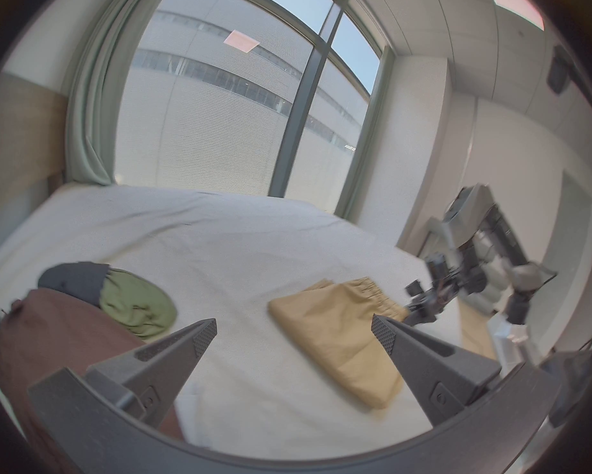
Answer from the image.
Please give distance of point (414, 307) from point (212, 173). I need it in centimeters.
about 136.0 cm
How far off is point (212, 173) from whoever took this picture? I need it in centimeters.
about 112.1 cm
the camera and point (151, 170) less than 160 cm apart?
yes
What distance is point (172, 228) from the camera at? I need it in centimeters.
about 43.7 cm
Tell me how far into the scene point (433, 316) sits, measured from the camera. I need it in centimeters.
about 27.1 cm
Estimate the extra distance from the camera to point (251, 123) compared with point (240, 382). I need it in centimeters.
about 96.1 cm
Along the viewing direction, how far away is point (414, 307)? I need it in centimeters.
about 29.8 cm
